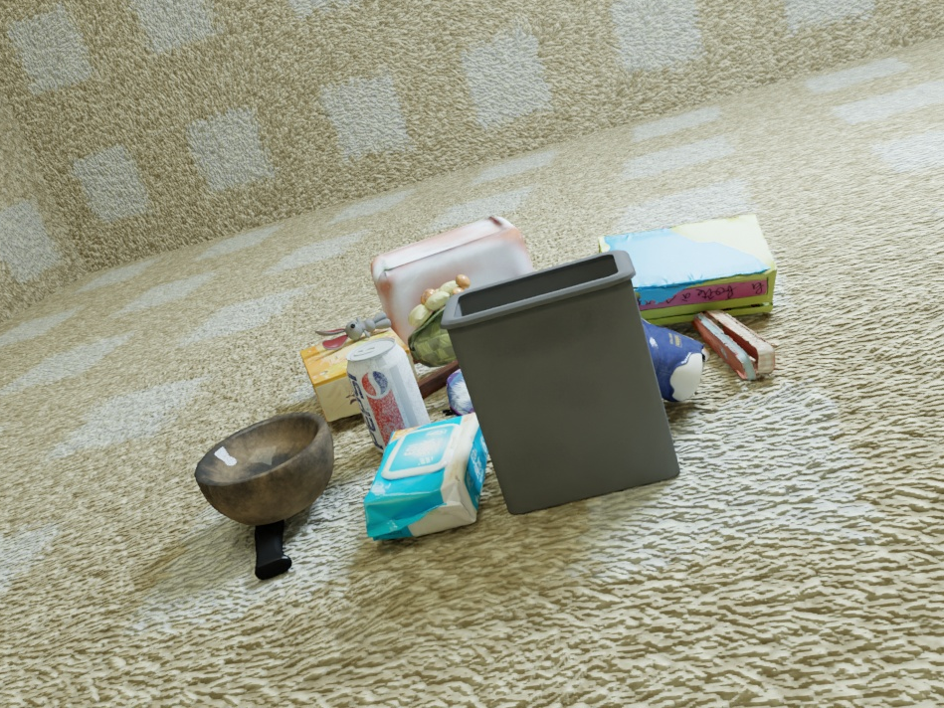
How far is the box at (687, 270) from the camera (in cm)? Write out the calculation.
Edge pixels: (601, 251), (760, 227)
True span ≈ 21.7 cm
Apparent span = √((760 - 601)² + (251 - 227)²) = 161 px
Focal length ≈ 910 px
Distance = focal length × true span / apparent span = 910 × 21.7 / 161 = 122.7 cm
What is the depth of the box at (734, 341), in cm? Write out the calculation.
Edge pixels: (705, 311), (769, 374)
True span ≈ 11.0 cm
Apparent span = √((769 - 705)² + (374 - 311)²) = 90 px
Distance = focal length × true span / apparent span = 910 × 11.0 / 90 = 111.2 cm
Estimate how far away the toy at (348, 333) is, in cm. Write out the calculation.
Edge pixels: (322, 343), (390, 321)
True span ≈ 10.8 cm
Apparent span = √((390 - 322)² + (343 - 321)²) = 71 px
Distance = focal length × true span / apparent span = 910 × 10.8 / 71 = 138.4 cm
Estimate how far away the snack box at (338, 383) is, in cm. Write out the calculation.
Edge pixels: (310, 380), (404, 344)
True span ≈ 15.0 cm
Apparent span = √((404 - 310)² + (380 - 344)²) = 101 px
Distance = focal length × true span / apparent span = 910 × 15.0 / 101 = 135.1 cm
